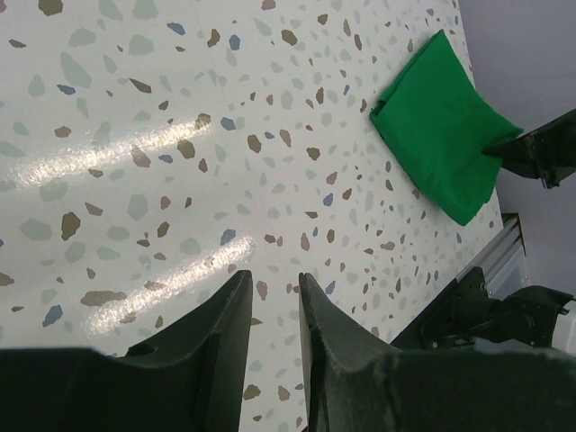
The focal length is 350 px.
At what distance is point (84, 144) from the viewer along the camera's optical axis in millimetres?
262

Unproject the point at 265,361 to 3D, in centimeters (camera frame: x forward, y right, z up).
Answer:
(35.6, -2.8, -14.5)

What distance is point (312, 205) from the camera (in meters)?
0.40

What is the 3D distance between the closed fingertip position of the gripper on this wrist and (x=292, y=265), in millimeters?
232

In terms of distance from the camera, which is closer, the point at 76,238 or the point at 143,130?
the point at 76,238

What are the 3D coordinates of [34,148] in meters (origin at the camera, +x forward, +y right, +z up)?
(0.243, -0.182, 0.049)

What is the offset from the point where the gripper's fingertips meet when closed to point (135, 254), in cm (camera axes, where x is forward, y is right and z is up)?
(13.4, -12.0, -0.4)

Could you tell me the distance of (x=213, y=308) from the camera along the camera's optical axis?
9.9 centimetres

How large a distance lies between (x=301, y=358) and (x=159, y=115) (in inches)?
11.16

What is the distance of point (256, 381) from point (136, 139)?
0.828ft

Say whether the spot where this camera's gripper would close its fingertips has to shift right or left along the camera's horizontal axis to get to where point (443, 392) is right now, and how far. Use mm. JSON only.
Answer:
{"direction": "right", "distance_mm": 21}

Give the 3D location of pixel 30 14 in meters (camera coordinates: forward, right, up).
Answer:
(0.243, -0.184, 0.142)

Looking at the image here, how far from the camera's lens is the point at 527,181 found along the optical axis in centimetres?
67.5

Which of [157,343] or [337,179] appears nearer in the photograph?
[157,343]

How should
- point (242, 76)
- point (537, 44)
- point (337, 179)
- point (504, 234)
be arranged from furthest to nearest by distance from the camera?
point (504, 234) > point (537, 44) > point (337, 179) > point (242, 76)

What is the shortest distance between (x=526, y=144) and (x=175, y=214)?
435 millimetres

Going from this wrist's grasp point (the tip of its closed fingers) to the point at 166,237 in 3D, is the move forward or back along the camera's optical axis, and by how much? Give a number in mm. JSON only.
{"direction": "forward", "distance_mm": 150}

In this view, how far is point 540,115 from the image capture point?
2.011 ft

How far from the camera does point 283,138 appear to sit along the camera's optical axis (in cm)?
37.2

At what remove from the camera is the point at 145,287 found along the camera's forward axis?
287mm

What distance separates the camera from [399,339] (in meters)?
0.48

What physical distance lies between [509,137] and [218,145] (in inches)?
16.98

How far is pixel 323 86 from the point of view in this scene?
409 millimetres

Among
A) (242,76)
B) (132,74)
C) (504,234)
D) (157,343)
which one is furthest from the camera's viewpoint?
(504,234)

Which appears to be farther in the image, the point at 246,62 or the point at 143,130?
the point at 246,62

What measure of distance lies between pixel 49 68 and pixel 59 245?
12.7 centimetres

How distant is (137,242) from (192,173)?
0.08 meters
